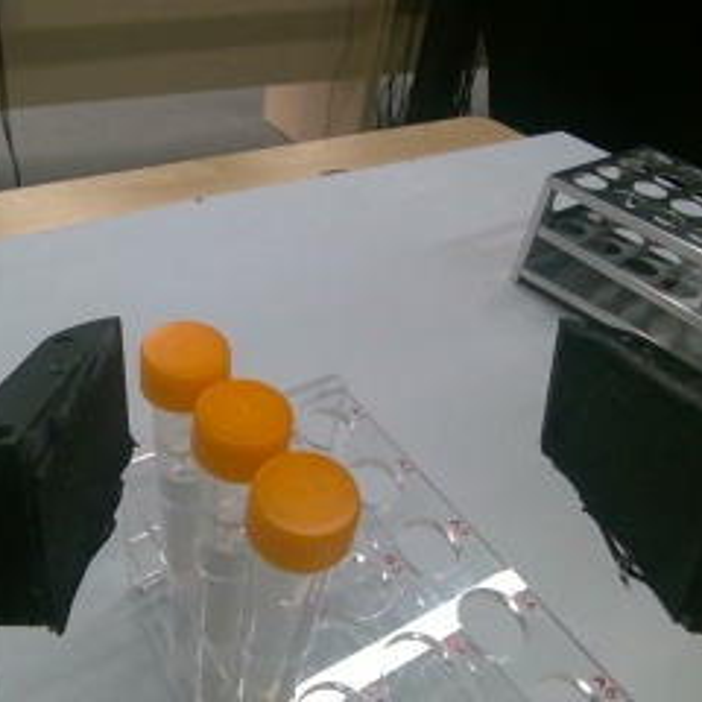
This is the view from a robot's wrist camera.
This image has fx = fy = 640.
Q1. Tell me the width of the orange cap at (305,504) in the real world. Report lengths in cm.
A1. 1.9 centimeters.

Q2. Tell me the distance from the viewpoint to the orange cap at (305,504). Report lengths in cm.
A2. 11.4 centimeters.

